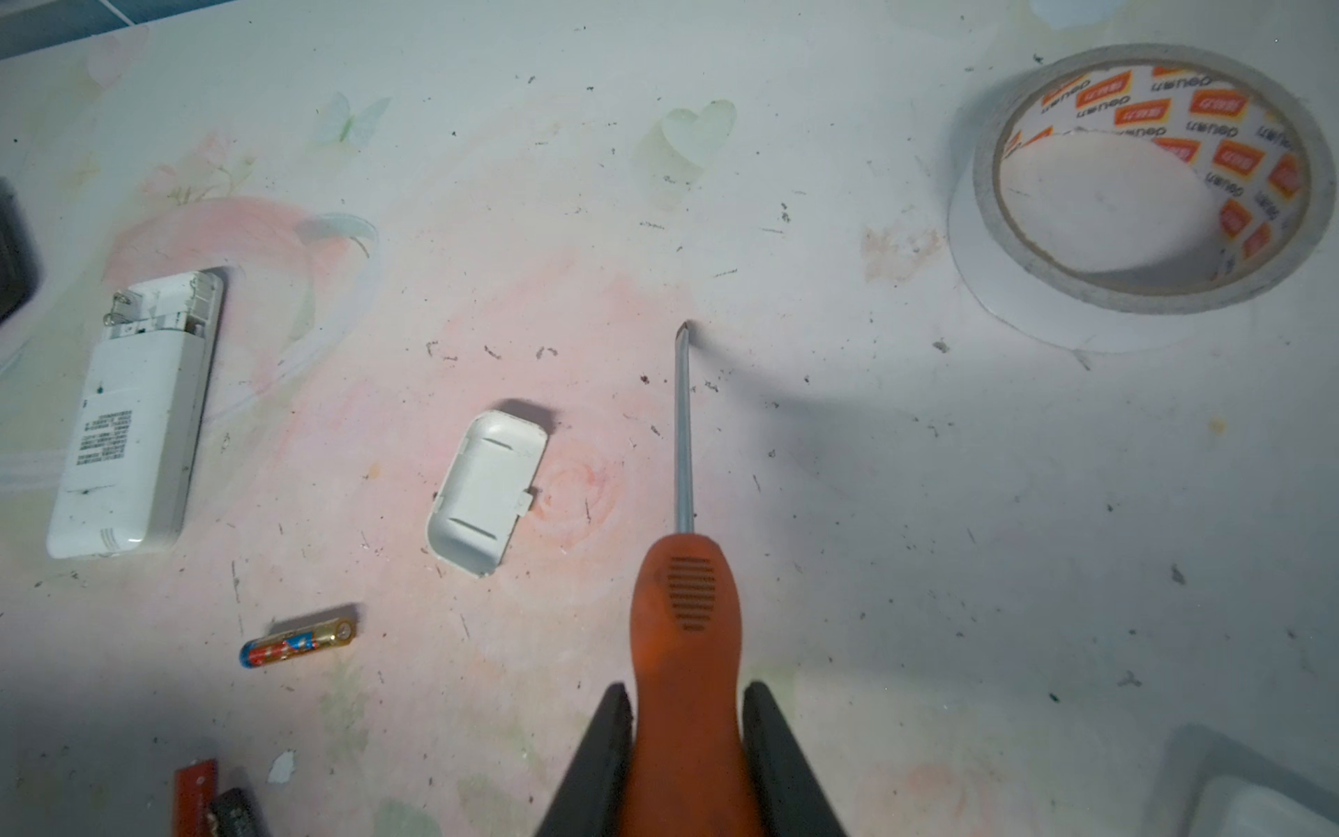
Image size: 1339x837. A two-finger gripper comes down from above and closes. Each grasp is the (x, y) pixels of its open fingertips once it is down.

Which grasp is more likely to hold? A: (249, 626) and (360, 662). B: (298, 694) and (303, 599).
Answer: B

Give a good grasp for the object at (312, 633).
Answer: [[305, 691], [307, 598]]

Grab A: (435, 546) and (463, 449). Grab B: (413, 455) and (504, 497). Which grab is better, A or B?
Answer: B

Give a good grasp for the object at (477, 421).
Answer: [[430, 464], [483, 486]]

